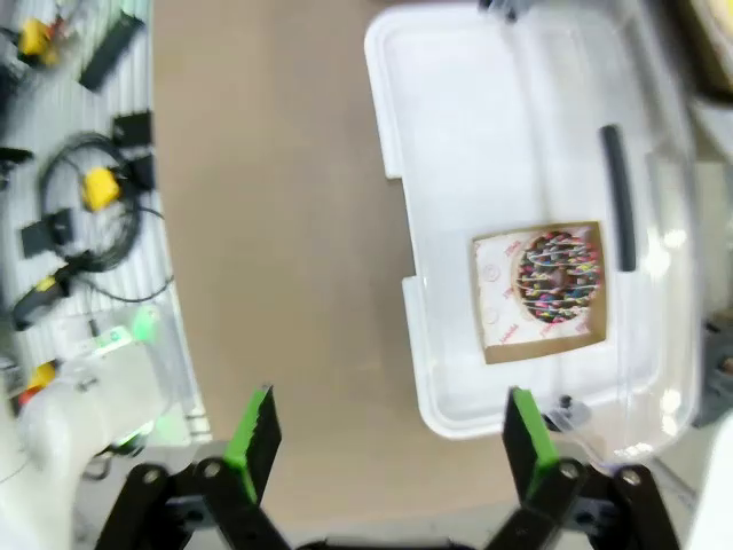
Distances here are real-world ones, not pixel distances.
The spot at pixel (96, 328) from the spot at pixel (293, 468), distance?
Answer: 0.387 metres
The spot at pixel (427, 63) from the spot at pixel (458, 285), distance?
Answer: 0.236 metres
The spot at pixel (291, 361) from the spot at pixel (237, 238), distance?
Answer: 0.145 metres
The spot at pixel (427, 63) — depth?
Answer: 0.389 metres
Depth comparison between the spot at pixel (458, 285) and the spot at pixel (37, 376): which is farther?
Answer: the spot at pixel (37, 376)
